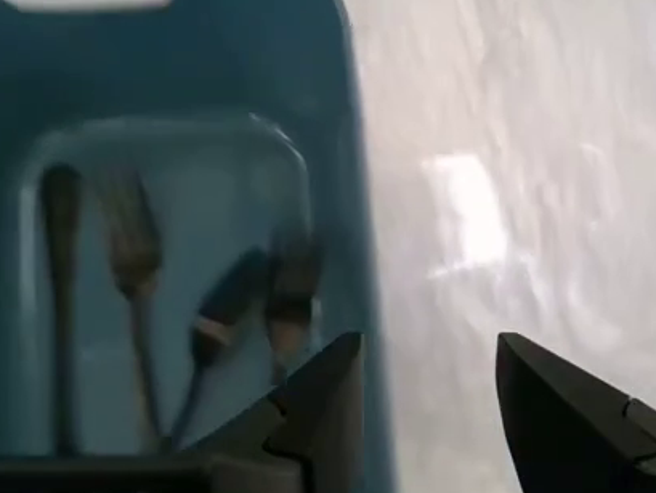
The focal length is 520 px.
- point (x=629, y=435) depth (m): 0.06
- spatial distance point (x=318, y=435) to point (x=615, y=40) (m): 0.32
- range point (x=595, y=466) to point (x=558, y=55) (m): 0.29
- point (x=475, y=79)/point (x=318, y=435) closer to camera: point (x=318, y=435)
